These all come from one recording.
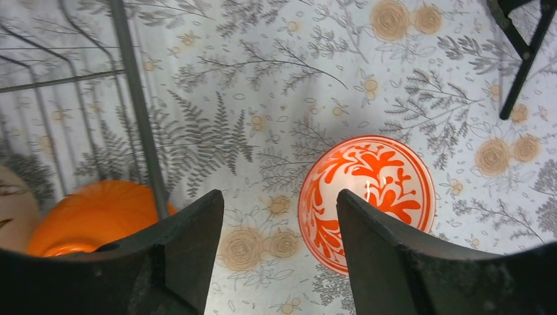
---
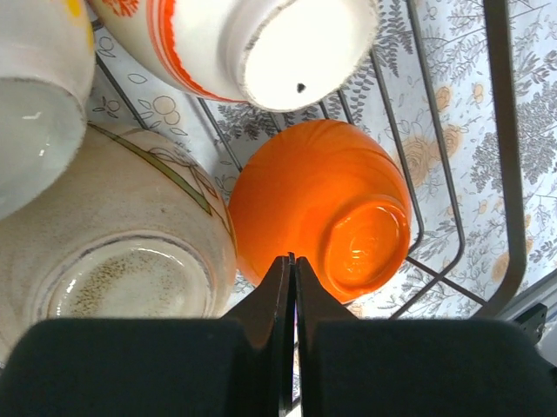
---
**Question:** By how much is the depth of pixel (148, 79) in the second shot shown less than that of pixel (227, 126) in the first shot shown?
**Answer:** 69 mm.

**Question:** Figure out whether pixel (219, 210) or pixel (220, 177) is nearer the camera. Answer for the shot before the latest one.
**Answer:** Pixel (219, 210).

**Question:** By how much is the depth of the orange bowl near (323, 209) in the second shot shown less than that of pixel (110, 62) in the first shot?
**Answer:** 65 mm.

